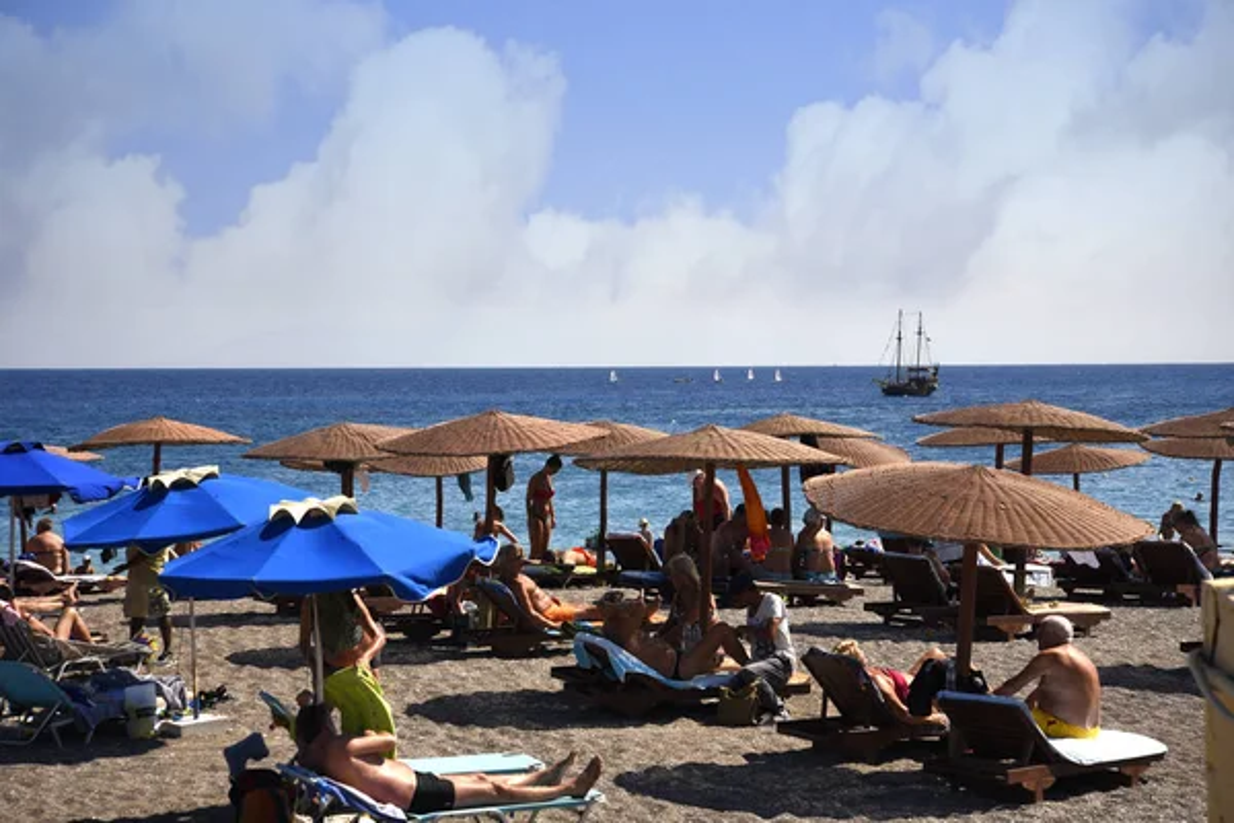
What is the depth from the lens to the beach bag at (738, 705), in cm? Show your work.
Opposite edges: (716, 705), (758, 705)
Actual span parallel to the image plane ≈ 27.7 cm
Span in pixels = 758 - 716 = 42 px
Focal length ≈ 1510 px
Depth = focal length · actual span / span in pixels = 1510 · 27.7 / 42 = 995.9 cm
